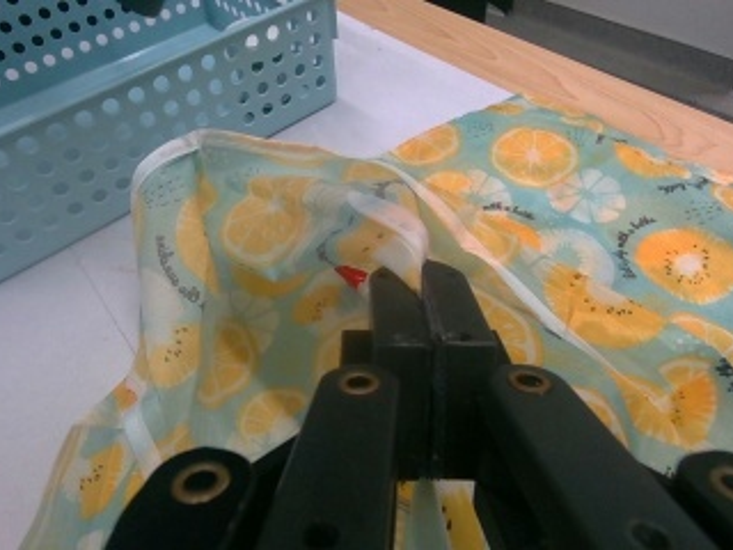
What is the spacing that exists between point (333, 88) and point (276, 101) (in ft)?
0.159

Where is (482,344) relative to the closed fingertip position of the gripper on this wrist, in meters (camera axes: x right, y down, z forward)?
(0.009, 0.005, -0.033)

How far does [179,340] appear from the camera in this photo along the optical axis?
0.188 m

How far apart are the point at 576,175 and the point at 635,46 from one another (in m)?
1.500

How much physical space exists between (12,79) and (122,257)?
0.726ft

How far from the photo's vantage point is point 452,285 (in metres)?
0.104

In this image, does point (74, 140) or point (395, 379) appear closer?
point (395, 379)

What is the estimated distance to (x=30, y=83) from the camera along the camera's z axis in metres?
0.395

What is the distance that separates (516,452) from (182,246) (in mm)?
160

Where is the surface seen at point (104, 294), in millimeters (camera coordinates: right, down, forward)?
(-144, 11, 273)

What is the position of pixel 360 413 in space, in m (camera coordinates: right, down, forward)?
(-0.001, 0.018, 0.066)

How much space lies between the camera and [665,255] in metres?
0.254

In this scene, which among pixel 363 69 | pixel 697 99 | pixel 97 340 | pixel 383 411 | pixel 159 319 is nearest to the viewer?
pixel 383 411

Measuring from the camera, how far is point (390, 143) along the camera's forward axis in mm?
335

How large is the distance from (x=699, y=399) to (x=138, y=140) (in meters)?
0.300

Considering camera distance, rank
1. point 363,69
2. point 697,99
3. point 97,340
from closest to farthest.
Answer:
1. point 97,340
2. point 363,69
3. point 697,99

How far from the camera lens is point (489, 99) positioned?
1.171ft

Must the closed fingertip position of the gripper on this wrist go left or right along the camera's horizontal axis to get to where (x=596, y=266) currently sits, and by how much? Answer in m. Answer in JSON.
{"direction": "right", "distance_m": 0.108}

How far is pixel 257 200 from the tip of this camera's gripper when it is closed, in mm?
97

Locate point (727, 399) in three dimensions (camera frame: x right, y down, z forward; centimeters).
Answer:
(14.0, 4.8, 19.1)

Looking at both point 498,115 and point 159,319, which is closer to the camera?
point 159,319

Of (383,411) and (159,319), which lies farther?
(159,319)

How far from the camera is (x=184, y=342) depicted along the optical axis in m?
0.188

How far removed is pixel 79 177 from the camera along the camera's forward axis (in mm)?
272

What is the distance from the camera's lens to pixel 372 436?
0.202ft

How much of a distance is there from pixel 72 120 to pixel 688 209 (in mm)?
326

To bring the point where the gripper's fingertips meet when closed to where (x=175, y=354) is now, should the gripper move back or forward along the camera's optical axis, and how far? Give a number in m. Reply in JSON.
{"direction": "forward", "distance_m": 0.075}
